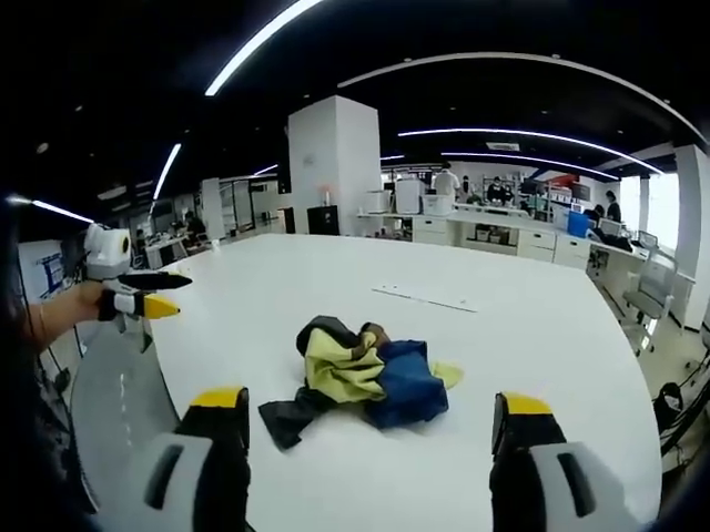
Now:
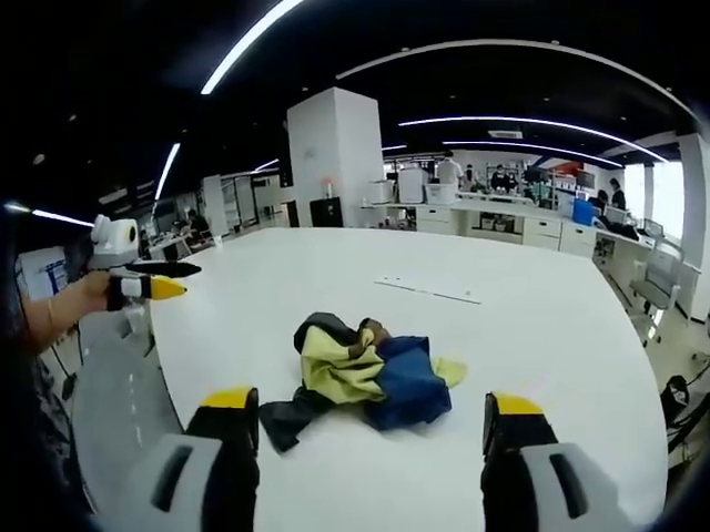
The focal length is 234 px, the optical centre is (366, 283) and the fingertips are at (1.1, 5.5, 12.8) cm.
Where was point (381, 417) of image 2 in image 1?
[381, 415]
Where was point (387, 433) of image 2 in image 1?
[387, 432]
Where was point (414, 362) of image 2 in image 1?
[412, 365]
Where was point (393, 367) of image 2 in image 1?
[392, 369]
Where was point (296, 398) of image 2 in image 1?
[299, 397]
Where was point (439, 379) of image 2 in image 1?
[437, 380]
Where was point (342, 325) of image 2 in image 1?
[344, 328]
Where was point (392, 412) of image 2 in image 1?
[392, 411]
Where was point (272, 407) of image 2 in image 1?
[275, 406]
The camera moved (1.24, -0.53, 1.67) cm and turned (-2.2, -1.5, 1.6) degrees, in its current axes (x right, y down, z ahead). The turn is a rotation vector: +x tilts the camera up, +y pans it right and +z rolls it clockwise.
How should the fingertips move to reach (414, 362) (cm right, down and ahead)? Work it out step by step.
Same point in image 1: (412, 365)
Lens distortion: small
Without the rotation = (412, 365) rotated by (2.2, 1.5, -1.6) degrees = (420, 354)
Shift in y = 354 − 362 = -8 px, too small to triangulate
Depth ≈ 27.5 cm
Right of the camera ≈ 6.0 cm
Down from the camera ≈ 9.9 cm
Offset = (right, down, depth) − fingertips = (6.0, 9.9, 27.5) − (1.1, 5.5, 12.8) = (4.9, 4.4, 14.7) cm
Between the fingers? no
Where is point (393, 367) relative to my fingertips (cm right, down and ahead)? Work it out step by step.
Same point in image 1: (392, 369)
Lens distortion: too large to triangulate
Depth ≈ 27.2 cm
Right of the camera ≈ 3.3 cm
Down from the camera ≈ 10.3 cm
Offset = (right, down, depth) − fingertips = (3.3, 10.3, 27.2) − (1.1, 5.5, 12.8) = (2.2, 4.8, 14.4) cm
Between the fingers? no
